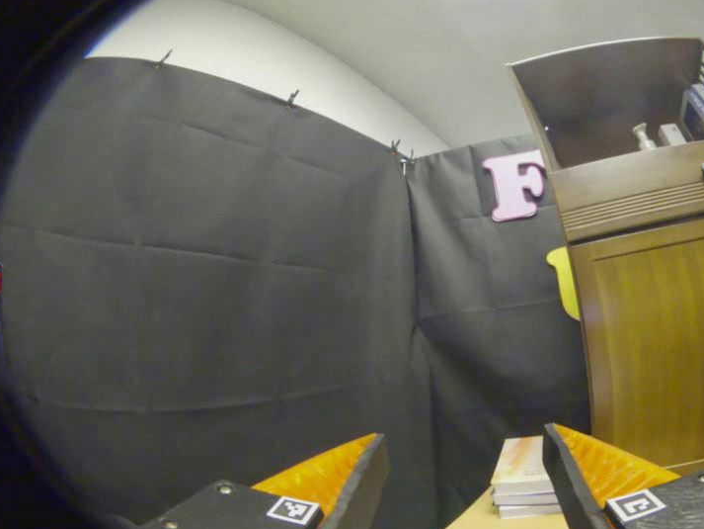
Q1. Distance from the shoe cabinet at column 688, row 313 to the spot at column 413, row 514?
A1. 41.0 inches

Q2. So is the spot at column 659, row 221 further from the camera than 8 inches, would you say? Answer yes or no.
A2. Yes

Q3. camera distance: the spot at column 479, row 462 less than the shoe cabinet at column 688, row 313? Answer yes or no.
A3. No

